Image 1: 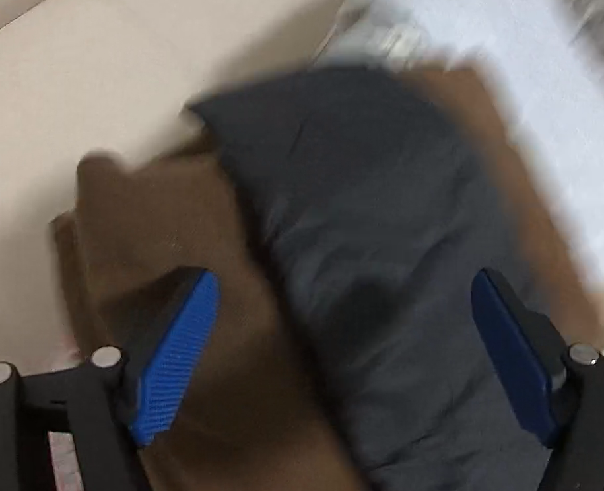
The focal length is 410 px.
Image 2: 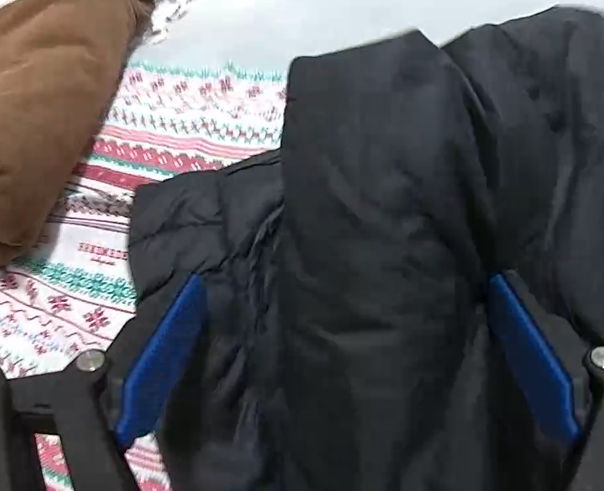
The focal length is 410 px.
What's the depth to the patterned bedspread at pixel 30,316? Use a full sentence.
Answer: The estimated depth of the patterned bedspread at pixel 30,316 from the camera is 0.220 metres.
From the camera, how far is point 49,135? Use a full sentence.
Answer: The camera's distance to point 49,135 comes out to 0.234 metres.
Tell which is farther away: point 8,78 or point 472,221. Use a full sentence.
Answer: Checking point 8,78 against point 472,221, the farther from the camera turns out to be point 8,78.
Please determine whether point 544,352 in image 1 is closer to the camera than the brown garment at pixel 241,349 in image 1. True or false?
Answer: true
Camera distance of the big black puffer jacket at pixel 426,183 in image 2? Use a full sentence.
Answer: Looking through the camera, the big black puffer jacket at pixel 426,183 in image 2 is about 0.114 metres away.
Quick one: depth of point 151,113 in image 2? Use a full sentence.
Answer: Point 151,113 in image 2 has a depth from the camera of 0.327 metres.
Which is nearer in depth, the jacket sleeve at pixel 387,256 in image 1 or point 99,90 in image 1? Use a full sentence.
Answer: Looking at the jacket sleeve at pixel 387,256 in image 1 and point 99,90 in image 1, the camera sits closer to the jacket sleeve at pixel 387,256 in image 1.
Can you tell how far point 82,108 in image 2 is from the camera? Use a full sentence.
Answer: The depth of point 82,108 in image 2 is 0.276 metres.
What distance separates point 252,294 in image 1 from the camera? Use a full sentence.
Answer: The distance between the lens and point 252,294 in image 1 is 0.116 metres.
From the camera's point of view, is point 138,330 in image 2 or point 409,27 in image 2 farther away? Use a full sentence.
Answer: Of point 409,27 in image 2 and point 138,330 in image 2, the camera is farther from point 409,27 in image 2.
